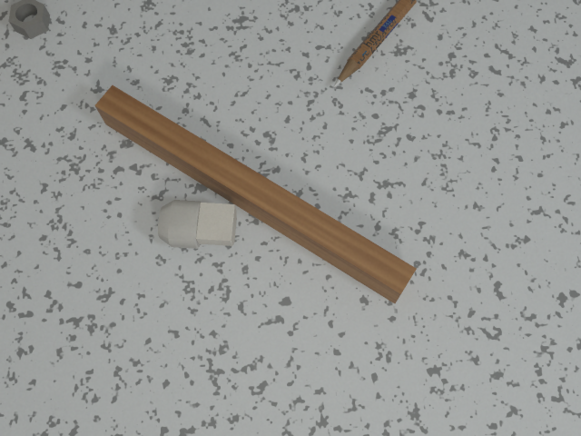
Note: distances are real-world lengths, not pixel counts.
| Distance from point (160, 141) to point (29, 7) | 13 centimetres |
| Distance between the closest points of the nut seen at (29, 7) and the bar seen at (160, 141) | 7 centimetres |
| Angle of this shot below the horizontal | 70 degrees |
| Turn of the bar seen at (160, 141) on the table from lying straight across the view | 33 degrees |
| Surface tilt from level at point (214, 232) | 0 degrees |
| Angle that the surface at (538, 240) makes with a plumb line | 90 degrees |
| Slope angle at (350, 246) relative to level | 0 degrees |
